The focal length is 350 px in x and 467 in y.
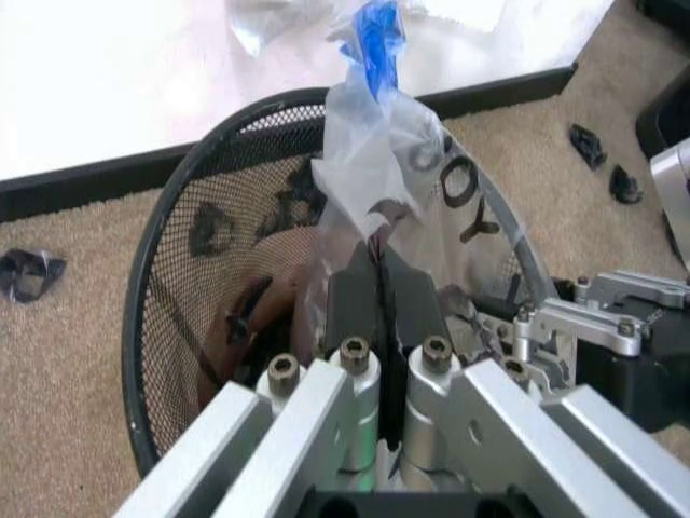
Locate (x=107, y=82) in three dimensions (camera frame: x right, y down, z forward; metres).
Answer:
(-0.247, -0.138, 0.358)

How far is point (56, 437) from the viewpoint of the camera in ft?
1.156

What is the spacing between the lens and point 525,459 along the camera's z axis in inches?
2.41

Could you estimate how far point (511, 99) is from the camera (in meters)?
0.662

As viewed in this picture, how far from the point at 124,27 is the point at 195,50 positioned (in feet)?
0.214

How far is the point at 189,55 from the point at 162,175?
14.5cm

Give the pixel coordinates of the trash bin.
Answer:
[183,281]

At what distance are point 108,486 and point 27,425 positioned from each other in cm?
9.7

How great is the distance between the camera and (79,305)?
40.2cm

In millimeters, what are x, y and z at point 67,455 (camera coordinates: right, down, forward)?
(-281, 147, 349)

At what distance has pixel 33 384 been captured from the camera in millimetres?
365

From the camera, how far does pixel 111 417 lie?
1.208 feet

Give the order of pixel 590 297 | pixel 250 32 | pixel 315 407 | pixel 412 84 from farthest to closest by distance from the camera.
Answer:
pixel 412 84, pixel 250 32, pixel 590 297, pixel 315 407

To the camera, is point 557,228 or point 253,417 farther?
point 557,228

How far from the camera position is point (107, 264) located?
0.425 m

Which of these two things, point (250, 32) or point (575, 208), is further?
point (575, 208)

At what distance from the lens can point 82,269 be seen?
418 millimetres
